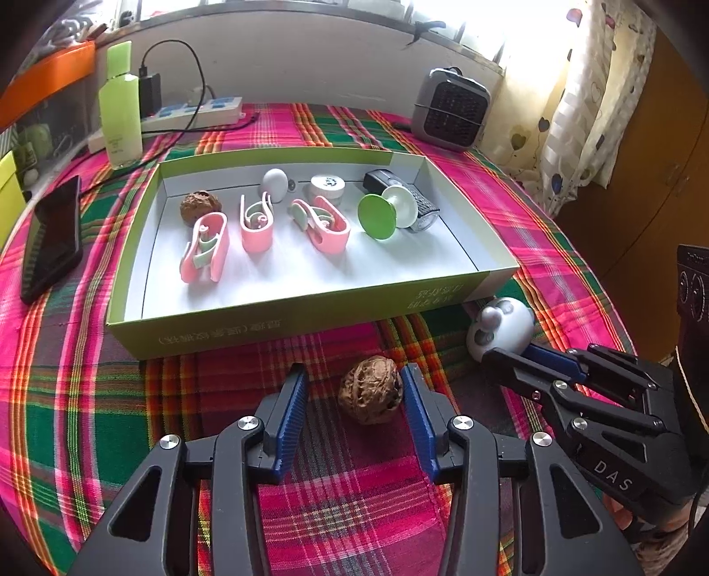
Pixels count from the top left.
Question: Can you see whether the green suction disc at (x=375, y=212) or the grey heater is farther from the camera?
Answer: the grey heater

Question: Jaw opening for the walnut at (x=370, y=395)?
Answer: roughly 2.6 centimetres

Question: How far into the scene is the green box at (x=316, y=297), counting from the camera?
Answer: roughly 11.3 centimetres

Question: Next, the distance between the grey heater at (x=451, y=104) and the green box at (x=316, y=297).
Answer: roughly 39.3 centimetres

